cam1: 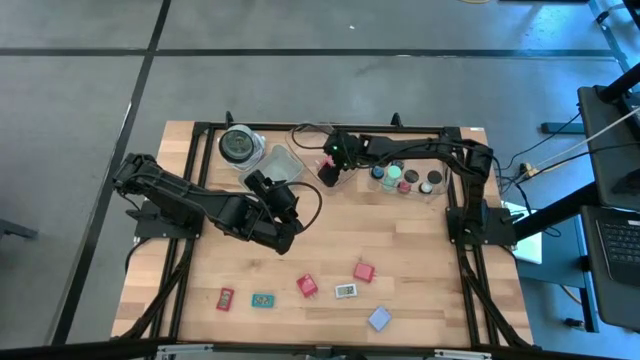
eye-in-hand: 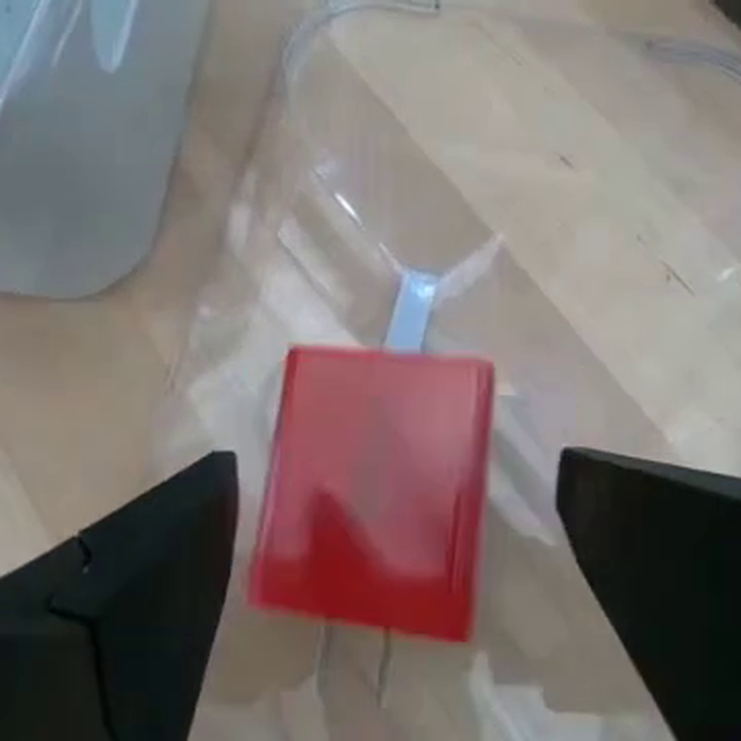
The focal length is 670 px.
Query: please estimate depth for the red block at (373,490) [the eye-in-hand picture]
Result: ~13.7 cm
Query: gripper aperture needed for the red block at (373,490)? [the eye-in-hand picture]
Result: ~4.5 cm
